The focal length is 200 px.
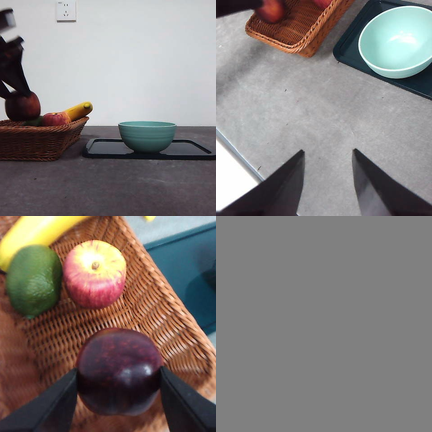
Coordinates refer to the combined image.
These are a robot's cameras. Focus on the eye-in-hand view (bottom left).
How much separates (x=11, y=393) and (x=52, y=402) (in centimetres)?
11.1

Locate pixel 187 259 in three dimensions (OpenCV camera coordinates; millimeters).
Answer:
(125, -102, 315)

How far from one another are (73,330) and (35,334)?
0.146 feet

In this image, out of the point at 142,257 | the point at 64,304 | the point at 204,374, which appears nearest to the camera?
the point at 204,374

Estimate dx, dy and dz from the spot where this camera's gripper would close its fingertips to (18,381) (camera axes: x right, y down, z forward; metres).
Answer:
(-0.089, 0.023, 0.069)

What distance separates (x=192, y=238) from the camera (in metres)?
0.332

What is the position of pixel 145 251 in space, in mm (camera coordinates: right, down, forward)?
(44, -87, 240)

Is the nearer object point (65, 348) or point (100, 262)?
point (100, 262)

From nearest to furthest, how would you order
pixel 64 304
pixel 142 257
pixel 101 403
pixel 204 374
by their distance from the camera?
pixel 101 403, pixel 204 374, pixel 142 257, pixel 64 304

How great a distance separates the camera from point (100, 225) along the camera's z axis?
0.270 metres

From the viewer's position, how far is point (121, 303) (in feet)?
0.882

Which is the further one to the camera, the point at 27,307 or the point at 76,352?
the point at 76,352

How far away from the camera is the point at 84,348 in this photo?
0.123 m

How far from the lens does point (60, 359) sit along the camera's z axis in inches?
9.24

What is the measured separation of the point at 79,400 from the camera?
218 mm

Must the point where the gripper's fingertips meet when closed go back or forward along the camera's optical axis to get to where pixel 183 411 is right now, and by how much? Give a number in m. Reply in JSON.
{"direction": "back", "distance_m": 0.040}

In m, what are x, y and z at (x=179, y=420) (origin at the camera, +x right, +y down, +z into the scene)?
(0.031, 0.043, 0.088)

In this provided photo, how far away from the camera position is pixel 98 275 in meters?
0.207

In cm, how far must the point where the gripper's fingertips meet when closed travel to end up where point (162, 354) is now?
13.1

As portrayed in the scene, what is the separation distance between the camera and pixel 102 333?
12.5 cm

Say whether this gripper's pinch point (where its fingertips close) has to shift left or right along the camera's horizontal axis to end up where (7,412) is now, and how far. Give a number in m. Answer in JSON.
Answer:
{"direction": "left", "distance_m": 0.086}

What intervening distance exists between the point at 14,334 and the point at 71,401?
14.4 cm

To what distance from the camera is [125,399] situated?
0.108 meters

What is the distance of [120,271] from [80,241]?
0.400 feet

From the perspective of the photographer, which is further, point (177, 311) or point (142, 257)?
point (142, 257)

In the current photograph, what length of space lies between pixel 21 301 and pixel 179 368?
182 millimetres
